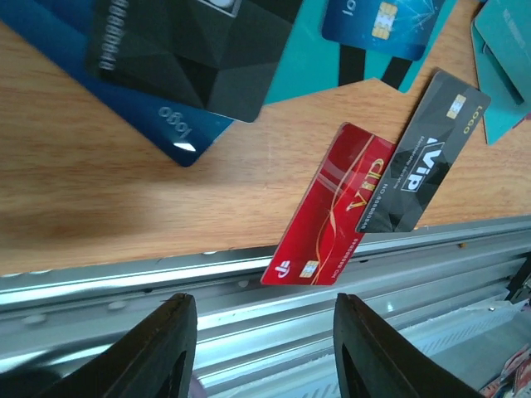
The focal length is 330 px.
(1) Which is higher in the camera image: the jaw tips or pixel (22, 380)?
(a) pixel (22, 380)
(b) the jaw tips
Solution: b
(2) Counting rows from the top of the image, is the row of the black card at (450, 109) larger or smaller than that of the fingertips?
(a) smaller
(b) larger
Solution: a
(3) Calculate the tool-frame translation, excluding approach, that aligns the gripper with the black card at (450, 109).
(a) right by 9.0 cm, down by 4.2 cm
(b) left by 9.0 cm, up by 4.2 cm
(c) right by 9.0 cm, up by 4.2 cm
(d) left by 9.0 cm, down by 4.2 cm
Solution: c
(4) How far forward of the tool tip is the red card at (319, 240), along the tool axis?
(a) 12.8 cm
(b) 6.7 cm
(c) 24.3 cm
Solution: b
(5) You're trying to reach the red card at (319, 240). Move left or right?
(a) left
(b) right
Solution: b
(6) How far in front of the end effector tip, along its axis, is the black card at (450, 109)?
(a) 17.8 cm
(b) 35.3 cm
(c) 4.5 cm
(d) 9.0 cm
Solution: d
